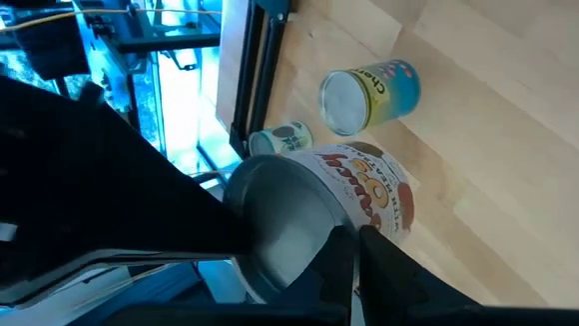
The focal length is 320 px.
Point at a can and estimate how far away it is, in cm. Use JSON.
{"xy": [369, 94], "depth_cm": 32.0}
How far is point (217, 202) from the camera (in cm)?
13.6
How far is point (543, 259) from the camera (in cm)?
33.3
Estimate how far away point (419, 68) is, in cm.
36.3
